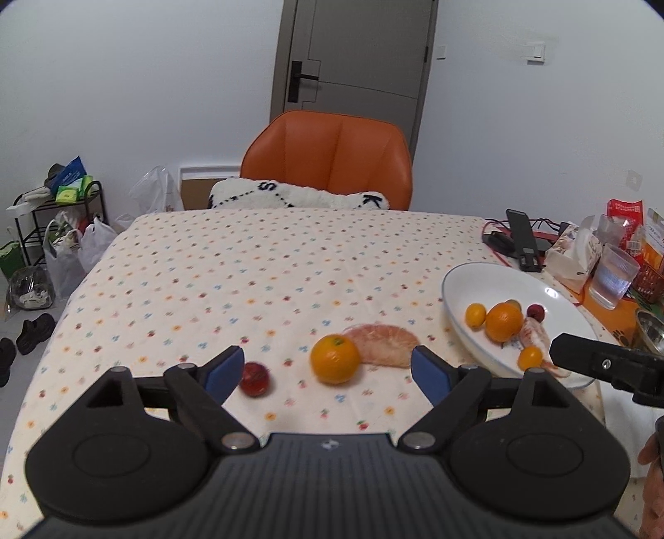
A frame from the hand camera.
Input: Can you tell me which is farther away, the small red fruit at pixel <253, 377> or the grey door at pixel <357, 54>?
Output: the grey door
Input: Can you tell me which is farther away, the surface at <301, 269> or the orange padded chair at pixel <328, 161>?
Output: the orange padded chair at pixel <328, 161>
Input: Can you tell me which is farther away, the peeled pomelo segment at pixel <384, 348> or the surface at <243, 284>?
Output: the surface at <243, 284>
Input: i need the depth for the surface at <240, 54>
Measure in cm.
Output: 124.8 cm
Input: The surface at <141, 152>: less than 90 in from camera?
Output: yes
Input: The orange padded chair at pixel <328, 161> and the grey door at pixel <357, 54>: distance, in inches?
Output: 41.3 in
